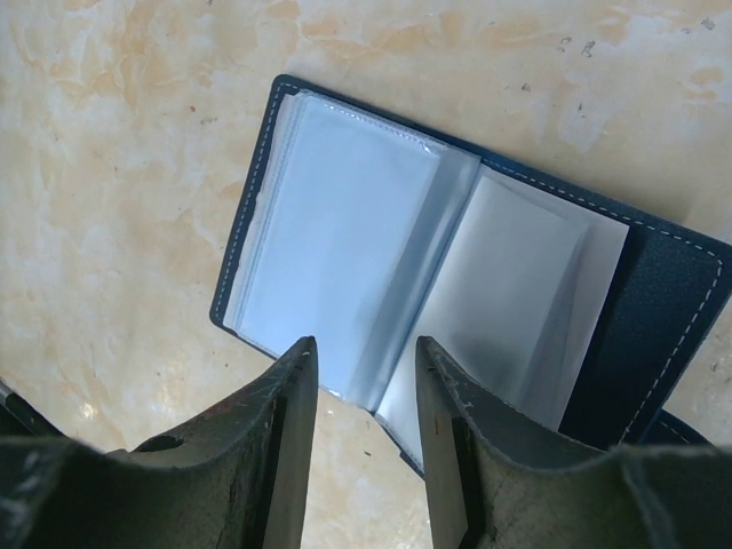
The spot at (373, 101) or the spot at (276, 412), farther from camera?
=> the spot at (373, 101)
The spot at (613, 174) or the spot at (227, 162), farther from camera?
=> the spot at (227, 162)
The spot at (486, 265) or the spot at (273, 103), farther from camera?
=> the spot at (273, 103)
